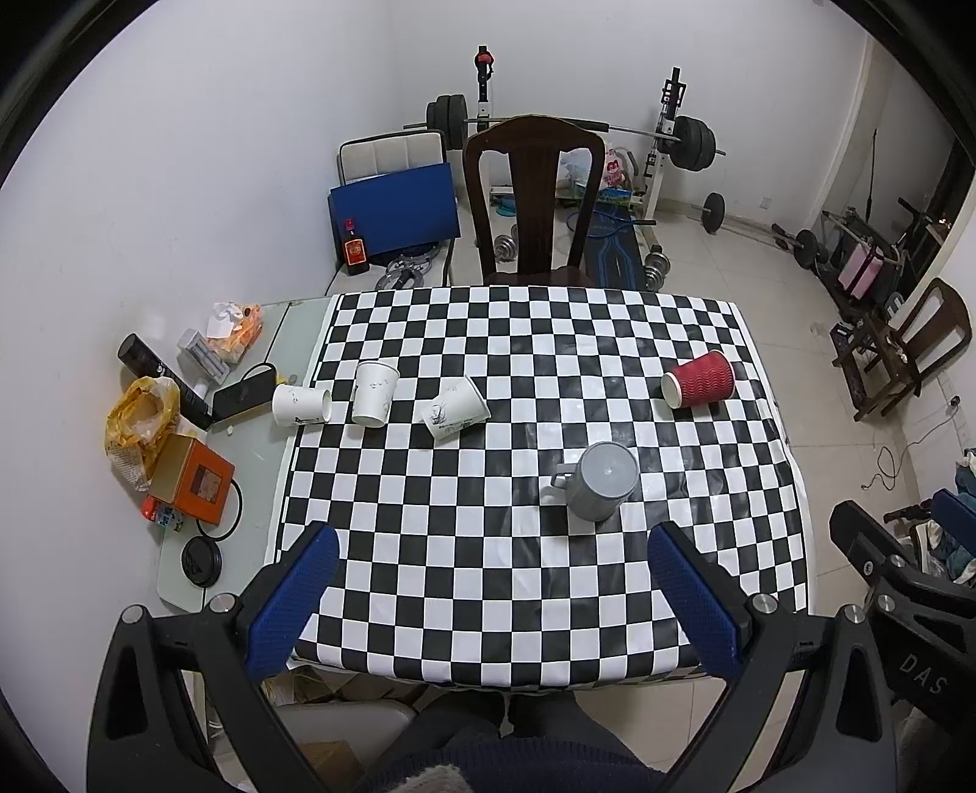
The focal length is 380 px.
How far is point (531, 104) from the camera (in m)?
1.610
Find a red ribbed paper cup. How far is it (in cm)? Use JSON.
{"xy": [699, 377], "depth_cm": 54.3}
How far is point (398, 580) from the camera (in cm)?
47.4
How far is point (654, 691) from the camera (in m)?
0.907
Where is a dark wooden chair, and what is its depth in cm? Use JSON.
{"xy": [530, 202], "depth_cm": 103.0}
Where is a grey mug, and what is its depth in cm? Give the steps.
Position in the image: (601, 480)
Edges: (577, 461), (624, 501)
Size in pixels = sqrt((624 - 577)**2 + (501 - 461)**2) = 62 px
Real size ~ 7.6 cm
Distance from the camera = focal length * real size / size in pixels = 380 * 7.6 / 62 = 46.6 cm
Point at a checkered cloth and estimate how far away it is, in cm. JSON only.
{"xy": [463, 585], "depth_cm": 47.1}
